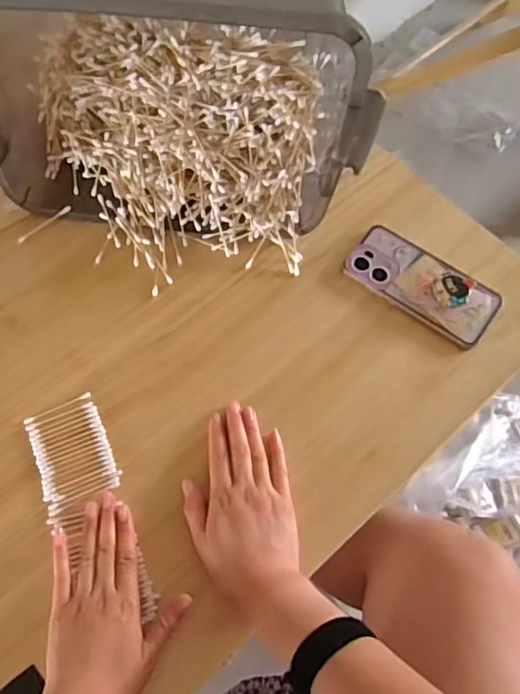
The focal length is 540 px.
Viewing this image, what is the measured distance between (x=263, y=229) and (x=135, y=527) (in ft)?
1.117

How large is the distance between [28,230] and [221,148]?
9.49 inches

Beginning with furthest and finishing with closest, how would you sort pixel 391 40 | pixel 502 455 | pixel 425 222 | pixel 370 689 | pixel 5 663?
pixel 391 40, pixel 502 455, pixel 425 222, pixel 5 663, pixel 370 689

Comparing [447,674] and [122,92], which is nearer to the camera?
[447,674]

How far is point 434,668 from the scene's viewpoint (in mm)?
478

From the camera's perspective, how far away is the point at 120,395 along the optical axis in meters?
0.547

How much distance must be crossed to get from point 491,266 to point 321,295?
0.200m

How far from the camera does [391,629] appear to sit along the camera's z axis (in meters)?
0.508

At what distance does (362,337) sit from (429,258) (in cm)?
13.0

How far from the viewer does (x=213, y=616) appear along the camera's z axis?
47.8cm

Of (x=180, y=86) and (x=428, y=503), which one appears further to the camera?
(x=428, y=503)

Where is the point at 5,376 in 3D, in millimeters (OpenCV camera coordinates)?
(-271, 31, 537)

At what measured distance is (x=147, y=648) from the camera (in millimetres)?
438

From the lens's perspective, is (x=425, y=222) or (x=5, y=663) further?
(x=425, y=222)

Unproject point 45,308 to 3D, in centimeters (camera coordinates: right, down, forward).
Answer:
(-24.1, -4.3, 57.0)

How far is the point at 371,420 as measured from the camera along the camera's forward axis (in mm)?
574

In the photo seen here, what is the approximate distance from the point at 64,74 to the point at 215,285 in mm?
297

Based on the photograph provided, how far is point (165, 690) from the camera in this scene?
44.8 centimetres

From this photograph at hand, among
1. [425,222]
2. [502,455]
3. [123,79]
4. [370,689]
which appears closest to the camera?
[370,689]

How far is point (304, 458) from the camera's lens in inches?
21.34

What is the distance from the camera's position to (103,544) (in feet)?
1.561

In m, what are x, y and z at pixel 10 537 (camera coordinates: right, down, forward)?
(-0.240, 0.181, 0.483)

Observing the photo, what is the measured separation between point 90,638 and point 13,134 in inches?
21.08
